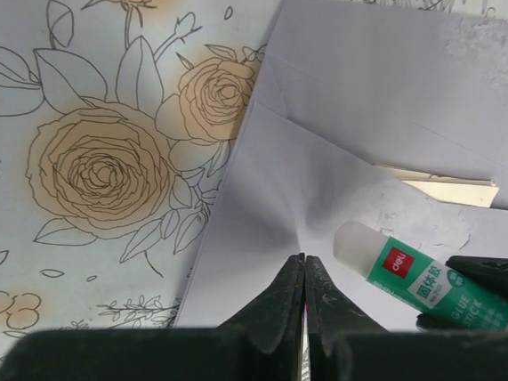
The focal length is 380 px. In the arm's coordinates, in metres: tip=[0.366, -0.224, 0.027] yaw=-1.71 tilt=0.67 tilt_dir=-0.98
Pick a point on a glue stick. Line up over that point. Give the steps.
Glue stick: at (427, 286)
Going straight down, the gripper lands at: (288, 247)
Offset right in the image ≈ 0.028 m
Offset up in the image ≈ 0.002 m
Image right, in the arm's axes = (cos(yaw), sin(yaw)) = (cos(-1.71), sin(-1.71)) = (-0.139, -0.990)
Image up, in the arm's axes = (-sin(yaw), cos(yaw)) = (0.990, -0.139)
Move = offset right · image right + offset up · image up = 0.028 · (-0.139, -0.990) + 0.002 · (0.990, -0.139) = (-0.002, -0.028) m
Goal = tip + move = (0.366, -0.224) + (-0.002, -0.028) = (0.364, -0.252) m
Distance to move = √((-0.002)² + (-0.028)²) = 0.028 m
Already lined up (within 0.02 m)? 0.028 ≥ 0.02, so no
